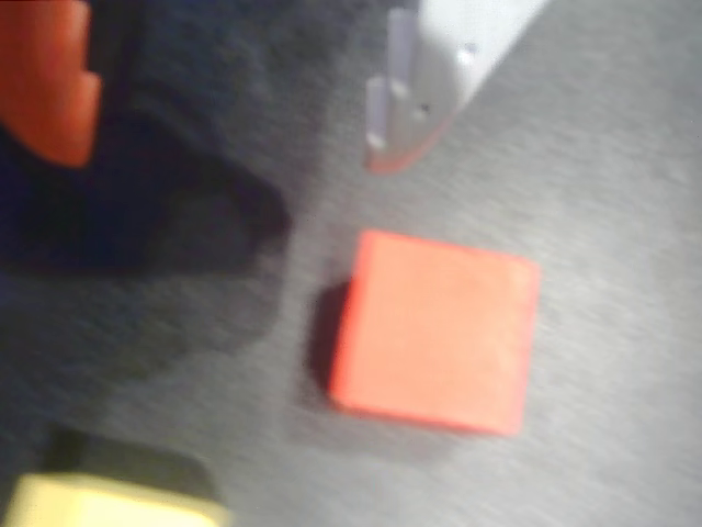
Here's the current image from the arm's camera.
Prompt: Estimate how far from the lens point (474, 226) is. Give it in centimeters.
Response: 13.6cm

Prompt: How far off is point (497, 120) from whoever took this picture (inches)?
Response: 5.6in

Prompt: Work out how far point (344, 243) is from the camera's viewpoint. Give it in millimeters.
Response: 133mm

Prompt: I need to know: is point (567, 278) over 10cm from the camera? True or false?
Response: true

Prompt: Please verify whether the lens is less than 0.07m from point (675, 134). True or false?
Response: false

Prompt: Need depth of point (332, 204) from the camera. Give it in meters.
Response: 0.134m

